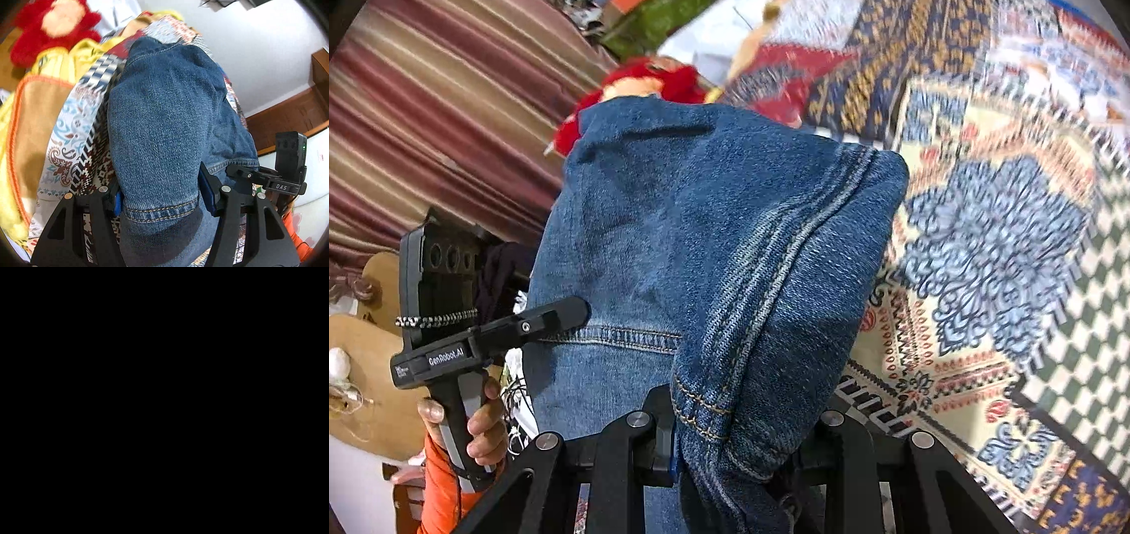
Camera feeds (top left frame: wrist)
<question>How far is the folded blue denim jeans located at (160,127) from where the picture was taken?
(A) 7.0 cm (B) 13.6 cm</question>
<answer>A</answer>
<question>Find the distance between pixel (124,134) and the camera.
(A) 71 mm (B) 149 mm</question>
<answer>A</answer>
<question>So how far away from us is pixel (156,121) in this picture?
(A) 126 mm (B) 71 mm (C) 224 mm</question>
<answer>B</answer>
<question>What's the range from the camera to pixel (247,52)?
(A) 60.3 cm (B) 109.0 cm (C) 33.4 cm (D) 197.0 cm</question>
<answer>B</answer>
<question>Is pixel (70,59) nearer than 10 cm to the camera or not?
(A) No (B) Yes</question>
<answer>A</answer>
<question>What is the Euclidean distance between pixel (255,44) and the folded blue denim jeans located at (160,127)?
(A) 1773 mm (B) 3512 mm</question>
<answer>A</answer>
